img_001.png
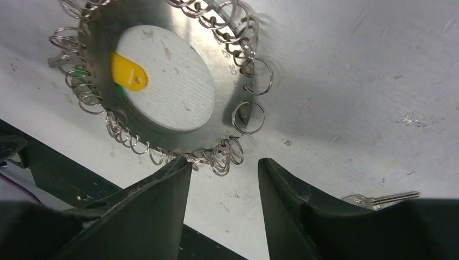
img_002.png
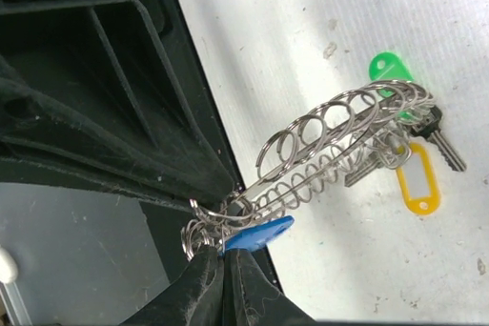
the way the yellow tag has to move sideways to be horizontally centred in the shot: left.
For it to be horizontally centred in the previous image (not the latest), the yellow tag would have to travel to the right.
